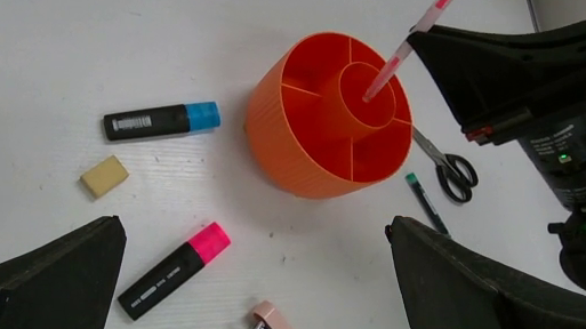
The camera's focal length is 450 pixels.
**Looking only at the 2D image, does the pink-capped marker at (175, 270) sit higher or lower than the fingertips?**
Lower

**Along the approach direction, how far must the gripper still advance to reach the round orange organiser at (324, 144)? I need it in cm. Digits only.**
19.8

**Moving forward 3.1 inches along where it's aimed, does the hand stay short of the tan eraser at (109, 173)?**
Yes

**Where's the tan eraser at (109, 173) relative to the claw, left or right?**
left

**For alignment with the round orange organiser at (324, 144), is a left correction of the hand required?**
No

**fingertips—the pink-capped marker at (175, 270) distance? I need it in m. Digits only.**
0.241

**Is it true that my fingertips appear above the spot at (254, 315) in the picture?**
Yes

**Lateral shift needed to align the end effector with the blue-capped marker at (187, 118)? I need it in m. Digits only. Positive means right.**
-0.072

